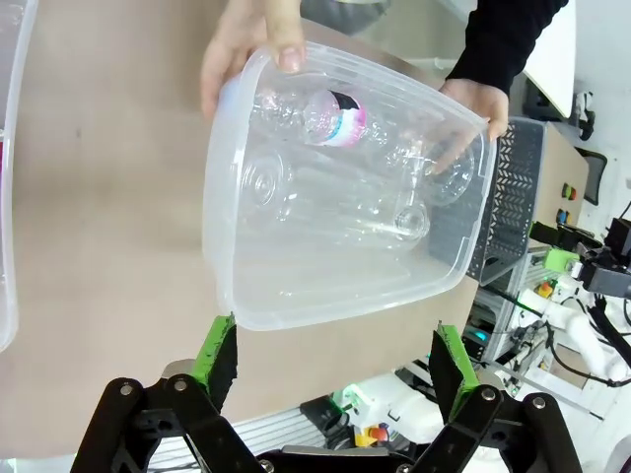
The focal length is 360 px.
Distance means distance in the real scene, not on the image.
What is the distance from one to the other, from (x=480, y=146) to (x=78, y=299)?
1.615 ft

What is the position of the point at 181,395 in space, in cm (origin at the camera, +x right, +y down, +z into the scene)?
(-4.0, 4.6, 9.6)

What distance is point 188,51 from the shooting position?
0.329 m

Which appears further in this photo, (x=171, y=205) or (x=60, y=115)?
(x=171, y=205)

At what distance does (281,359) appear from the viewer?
1.772ft

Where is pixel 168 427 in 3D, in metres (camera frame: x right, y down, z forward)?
(-0.048, 0.060, 0.098)

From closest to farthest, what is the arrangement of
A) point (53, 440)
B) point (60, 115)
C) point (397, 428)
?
1. point (60, 115)
2. point (53, 440)
3. point (397, 428)

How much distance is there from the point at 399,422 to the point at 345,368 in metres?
0.272

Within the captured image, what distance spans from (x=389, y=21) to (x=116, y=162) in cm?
178.9

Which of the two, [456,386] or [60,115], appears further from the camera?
[60,115]

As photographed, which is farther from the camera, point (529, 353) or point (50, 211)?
point (529, 353)

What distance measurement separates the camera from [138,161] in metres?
0.337

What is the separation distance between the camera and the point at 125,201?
34.1cm

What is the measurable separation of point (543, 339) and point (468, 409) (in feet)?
8.448

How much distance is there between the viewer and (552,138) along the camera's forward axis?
4.645ft

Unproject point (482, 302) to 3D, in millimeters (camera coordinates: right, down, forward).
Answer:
(875, 316, 1720)

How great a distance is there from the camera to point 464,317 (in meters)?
0.888

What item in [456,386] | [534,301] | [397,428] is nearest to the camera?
[456,386]

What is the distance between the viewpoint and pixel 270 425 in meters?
0.793

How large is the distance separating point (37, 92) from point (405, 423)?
90.3cm

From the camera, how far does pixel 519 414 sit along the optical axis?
9.3 centimetres

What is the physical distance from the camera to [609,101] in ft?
7.291

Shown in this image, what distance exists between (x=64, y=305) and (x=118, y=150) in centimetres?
18.3
